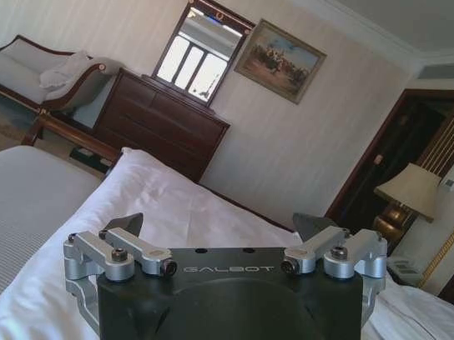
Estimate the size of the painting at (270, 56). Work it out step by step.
Real size ≈ 79.8 cm
Edges: (247, 43), (311, 80)
Size in pixels = √((311 - 247)² + (80 - 43)²) = 74 px
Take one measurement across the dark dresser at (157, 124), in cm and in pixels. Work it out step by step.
Real size ≈ 112.2 cm
Edges: (107, 99), (214, 153)
Size in pixels = √((214 - 107)² + (153 - 99)²) = 120 px
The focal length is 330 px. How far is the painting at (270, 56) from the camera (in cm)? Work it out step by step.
Distance from the camera = focal length · real size / size in pixels = 330 · 79.8 / 74 = 355.9 cm
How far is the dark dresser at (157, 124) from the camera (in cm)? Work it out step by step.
Distance from the camera = focal length · real size / size in pixels = 330 · 112.2 / 120 = 308.6 cm
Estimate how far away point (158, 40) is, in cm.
342.2
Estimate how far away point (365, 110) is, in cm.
359.3
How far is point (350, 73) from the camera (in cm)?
351.8
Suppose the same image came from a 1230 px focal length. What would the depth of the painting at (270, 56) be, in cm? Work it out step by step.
Distance from the camera = focal length · real size / size in pixels = 1230 · 79.8 / 74 = 1326.4 cm
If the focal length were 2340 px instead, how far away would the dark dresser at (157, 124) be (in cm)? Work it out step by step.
Distance from the camera = focal length · real size / size in pixels = 2340 · 112.2 / 120 = 2187.9 cm
